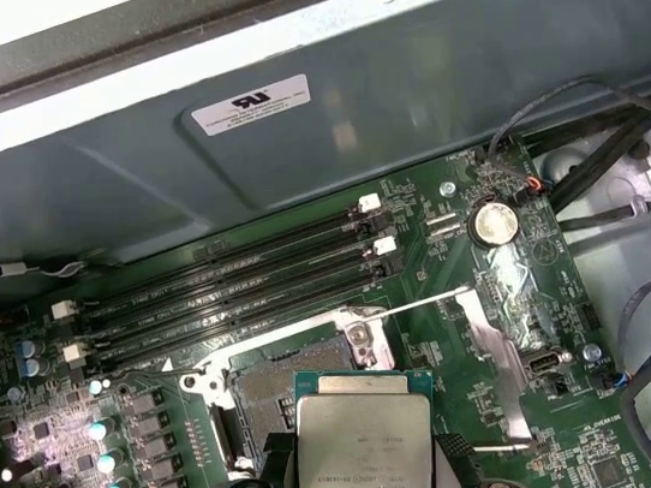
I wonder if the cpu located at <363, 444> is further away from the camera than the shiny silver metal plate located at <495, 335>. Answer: no
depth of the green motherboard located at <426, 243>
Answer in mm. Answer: 227mm
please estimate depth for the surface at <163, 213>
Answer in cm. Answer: 18.6cm
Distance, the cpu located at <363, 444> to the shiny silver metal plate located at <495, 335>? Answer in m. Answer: 0.100m
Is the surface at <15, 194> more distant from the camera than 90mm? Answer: yes
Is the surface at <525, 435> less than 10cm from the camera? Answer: no
